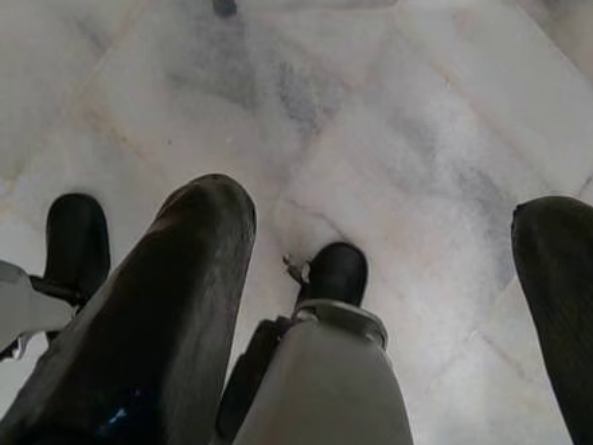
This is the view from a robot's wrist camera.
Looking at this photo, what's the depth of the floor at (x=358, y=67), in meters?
0.617 m

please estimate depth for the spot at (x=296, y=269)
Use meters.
0.634 m

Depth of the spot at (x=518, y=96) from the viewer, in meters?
0.599 m

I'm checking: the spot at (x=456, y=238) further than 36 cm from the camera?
yes

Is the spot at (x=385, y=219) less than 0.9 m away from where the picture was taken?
yes

